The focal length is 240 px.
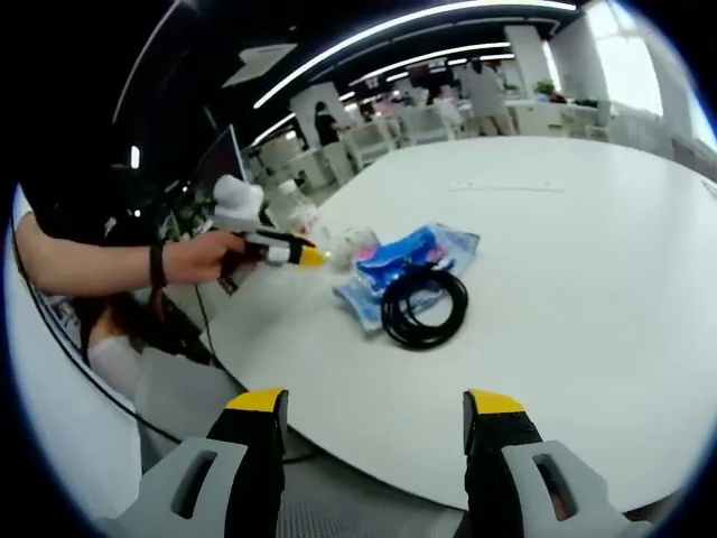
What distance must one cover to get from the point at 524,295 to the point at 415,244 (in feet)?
0.60

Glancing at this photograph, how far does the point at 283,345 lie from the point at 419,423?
0.787 ft

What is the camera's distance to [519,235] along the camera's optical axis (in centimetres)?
32.7

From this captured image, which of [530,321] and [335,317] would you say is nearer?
[530,321]

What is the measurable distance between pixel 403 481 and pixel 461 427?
0.241ft

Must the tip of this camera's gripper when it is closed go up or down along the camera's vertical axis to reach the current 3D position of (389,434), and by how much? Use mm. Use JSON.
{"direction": "down", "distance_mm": 98}

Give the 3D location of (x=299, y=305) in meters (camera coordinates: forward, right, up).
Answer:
(0.413, -0.123, -0.049)

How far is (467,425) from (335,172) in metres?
3.72

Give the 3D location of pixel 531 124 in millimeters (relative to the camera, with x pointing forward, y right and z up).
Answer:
(1996, 2061, 1935)

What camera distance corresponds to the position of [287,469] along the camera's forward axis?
7.68 inches

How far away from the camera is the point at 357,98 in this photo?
2.82 m

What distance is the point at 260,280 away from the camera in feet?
1.82

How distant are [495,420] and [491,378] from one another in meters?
0.16

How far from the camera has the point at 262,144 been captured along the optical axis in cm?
387.5

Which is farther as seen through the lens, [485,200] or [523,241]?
[485,200]

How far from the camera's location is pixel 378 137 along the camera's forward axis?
8.349ft

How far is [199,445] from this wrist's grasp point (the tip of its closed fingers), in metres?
0.10

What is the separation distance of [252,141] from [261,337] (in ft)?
16.36

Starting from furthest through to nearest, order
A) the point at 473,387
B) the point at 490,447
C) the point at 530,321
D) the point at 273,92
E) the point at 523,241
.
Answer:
1. the point at 273,92
2. the point at 523,241
3. the point at 530,321
4. the point at 473,387
5. the point at 490,447

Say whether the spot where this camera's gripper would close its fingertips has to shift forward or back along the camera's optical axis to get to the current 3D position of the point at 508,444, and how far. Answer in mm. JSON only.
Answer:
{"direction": "back", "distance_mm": 73}

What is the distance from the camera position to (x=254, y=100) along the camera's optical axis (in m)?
3.32

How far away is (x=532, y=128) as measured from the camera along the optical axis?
201.5cm

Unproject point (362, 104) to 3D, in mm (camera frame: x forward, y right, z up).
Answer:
(2592, -81, 2343)

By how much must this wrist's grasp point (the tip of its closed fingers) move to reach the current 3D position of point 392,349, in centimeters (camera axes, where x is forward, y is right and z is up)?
(14.8, 1.8, -3.0)

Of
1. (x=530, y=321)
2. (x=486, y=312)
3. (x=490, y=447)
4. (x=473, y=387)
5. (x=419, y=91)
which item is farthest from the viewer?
(x=419, y=91)

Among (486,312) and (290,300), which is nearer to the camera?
(486,312)

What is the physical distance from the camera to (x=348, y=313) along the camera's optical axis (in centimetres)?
34.9
